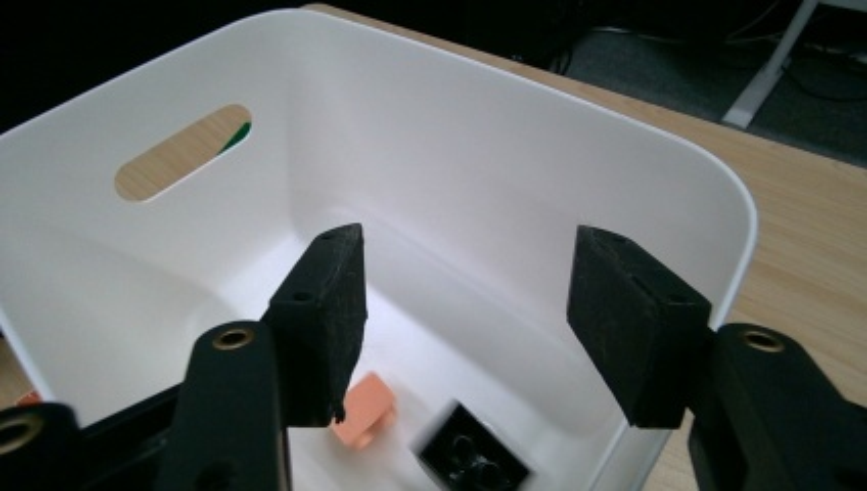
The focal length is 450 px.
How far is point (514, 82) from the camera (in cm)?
18.4
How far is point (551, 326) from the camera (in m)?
0.26
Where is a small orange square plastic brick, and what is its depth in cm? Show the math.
Location: (369, 404)
Endpoints: (338, 434), (390, 390)
Size in pixels = √((390 − 338)² + (434 − 390)²) = 68 px
Real size ≈ 3.2 cm
Depth = focal length × real size / size in pixels = 450 × 3.2 / 68 = 21.2 cm
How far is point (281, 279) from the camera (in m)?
0.31
